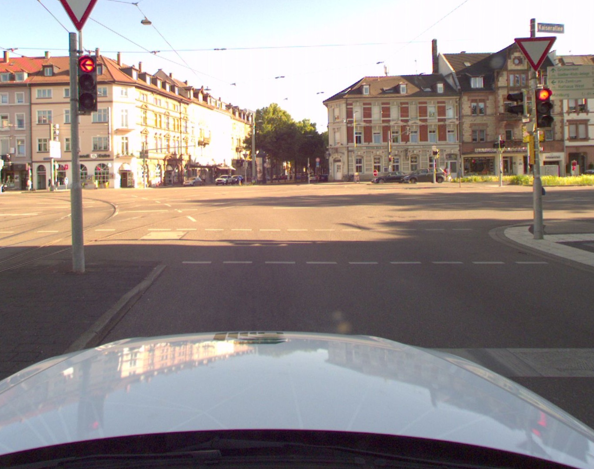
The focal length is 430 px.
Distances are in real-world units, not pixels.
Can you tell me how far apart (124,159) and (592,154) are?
206 ft

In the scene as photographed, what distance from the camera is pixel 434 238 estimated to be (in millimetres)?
9835

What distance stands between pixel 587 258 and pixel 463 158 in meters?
55.4

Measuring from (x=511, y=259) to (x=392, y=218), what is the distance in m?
5.83

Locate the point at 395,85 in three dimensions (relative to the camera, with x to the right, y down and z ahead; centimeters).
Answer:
(1358, -2073, 5974)

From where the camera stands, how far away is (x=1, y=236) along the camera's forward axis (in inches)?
371

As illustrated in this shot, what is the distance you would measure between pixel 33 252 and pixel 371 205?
508 inches

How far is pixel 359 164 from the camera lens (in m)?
58.6

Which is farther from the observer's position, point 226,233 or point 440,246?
point 226,233

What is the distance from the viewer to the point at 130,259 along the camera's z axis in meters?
6.94

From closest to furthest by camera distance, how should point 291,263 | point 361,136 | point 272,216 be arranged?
point 291,263 < point 272,216 < point 361,136

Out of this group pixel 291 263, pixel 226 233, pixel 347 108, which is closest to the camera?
pixel 291 263

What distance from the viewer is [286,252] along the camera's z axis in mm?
7865

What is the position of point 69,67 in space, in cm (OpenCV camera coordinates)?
(-335, -240, 565)

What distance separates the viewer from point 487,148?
189 ft

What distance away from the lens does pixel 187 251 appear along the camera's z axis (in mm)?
7956

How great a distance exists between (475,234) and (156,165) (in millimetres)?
58621

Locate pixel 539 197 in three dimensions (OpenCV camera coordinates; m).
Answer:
(11.02, -1.82, 21.38)

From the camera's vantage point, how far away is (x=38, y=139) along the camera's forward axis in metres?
53.1

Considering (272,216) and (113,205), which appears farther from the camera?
(113,205)

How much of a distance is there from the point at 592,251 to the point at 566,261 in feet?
2.75

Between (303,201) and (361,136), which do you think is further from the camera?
(361,136)

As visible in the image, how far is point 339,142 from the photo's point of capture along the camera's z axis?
6423 cm
